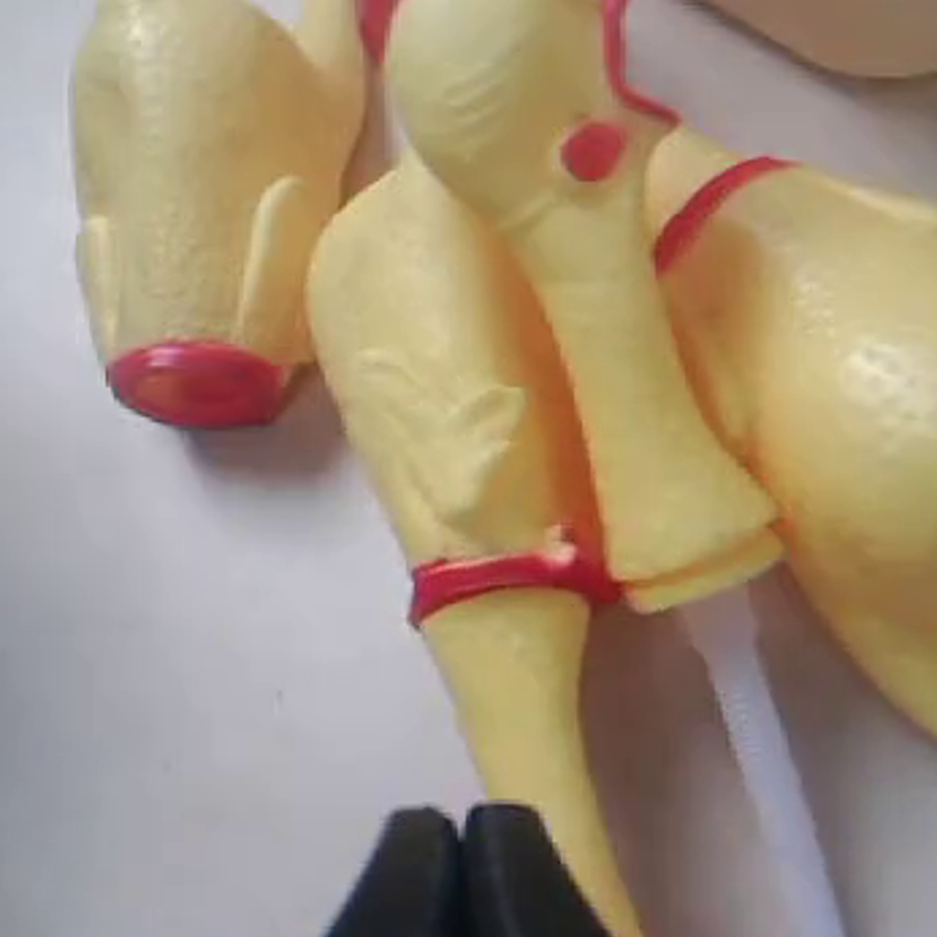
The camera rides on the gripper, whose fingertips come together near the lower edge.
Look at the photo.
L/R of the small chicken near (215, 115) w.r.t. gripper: Left
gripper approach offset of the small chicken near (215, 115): 29cm
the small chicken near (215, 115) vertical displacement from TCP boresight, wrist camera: 5cm up
